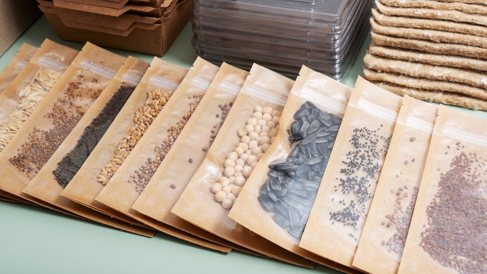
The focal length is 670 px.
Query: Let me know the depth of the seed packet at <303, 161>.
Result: 449 mm.
